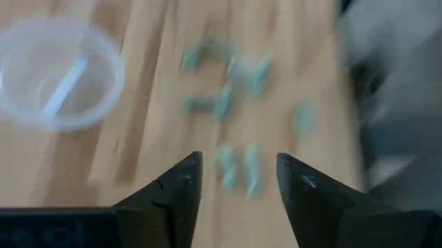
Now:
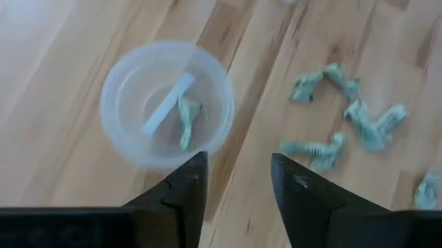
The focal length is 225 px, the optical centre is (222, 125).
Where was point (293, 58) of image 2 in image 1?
[176, 36]
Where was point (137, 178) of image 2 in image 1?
[45, 161]
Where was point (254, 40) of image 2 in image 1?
[139, 26]
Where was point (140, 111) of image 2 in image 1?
[35, 98]
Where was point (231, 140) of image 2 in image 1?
[135, 109]
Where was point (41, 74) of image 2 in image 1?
out of view
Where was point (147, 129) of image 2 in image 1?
[47, 113]
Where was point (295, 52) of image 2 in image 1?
[177, 31]
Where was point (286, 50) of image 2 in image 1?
[169, 31]
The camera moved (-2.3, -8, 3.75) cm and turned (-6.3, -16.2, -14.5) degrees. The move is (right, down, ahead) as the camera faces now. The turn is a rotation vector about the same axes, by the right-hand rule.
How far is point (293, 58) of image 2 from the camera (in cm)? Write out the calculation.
Match in image 1: (176, 36)
Lens distortion: small
Corrected for the turn = (176, 36) rotated by (6.3, 16.2, 14.5) degrees = (267, 5)
Shift in y = 5 - 58 = -53 px
Pixels from centre = 5 - 125 = -120 px
Depth = (focal length * move down - pixels from centre * move ahead) / shift = (225 * (-8) - (-120) * 3.75) / (-53) = (-1800 - (-450)) / (-53) = -1350 / (-53) = 25.5 cm
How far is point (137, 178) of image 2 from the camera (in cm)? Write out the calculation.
Match in image 1: (45, 161)
Lens distortion: small
Corrected for the turn = (45, 161) rotated by (6.3, 16.2, 14.5) degrees = (131, 101)
Shift in y = 101 - 178 = -77 px
Pixels from centre = 101 - 125 = -24 px
Depth = (focal length * move down - pixels from centre * move ahead) / shift = (225 * (-8) - (-24) * 3.75) / (-77) = (-1800 - (-90)) / (-77) = -1710 / (-77) = 22.2 cm
